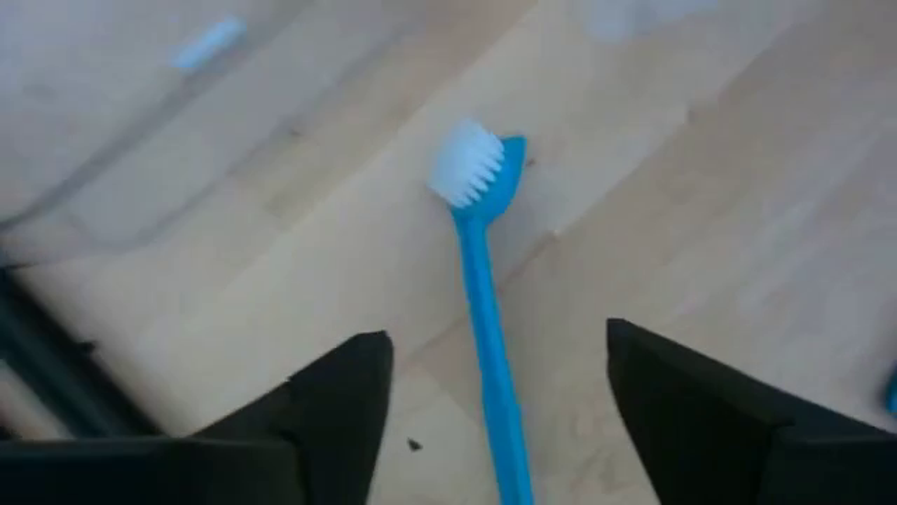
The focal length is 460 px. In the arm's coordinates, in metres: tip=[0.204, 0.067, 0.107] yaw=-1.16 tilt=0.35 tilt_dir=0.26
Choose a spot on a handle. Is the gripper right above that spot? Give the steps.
Handle: at (499, 399)
Spot straight below the gripper: (463, 299)
Offset right in the image ≈ 0.016 m
Offset up in the image ≈ -0.045 m
Image right, in the arm's axes = (cos(yaw), sin(yaw)) = (cos(-1.16), sin(-1.16)) = (0.399, -0.917)
Image up, in the arm's axes = (-sin(yaw), cos(yaw)) = (0.917, 0.399)
Move = offset right × image right + offset up × image up = 0.016 × (0.399, -0.917) + (-0.045) × (0.917, 0.399) = (-0.035, -0.033) m
Goal = tip + move = (0.204, 0.067) + (-0.035, -0.033) = (0.169, 0.034) m
Distance to move = √((-0.035)² + (-0.033)²) = 0.048 m
Lined up (within 0.02 m)? 0.048 ≥ 0.02, so no
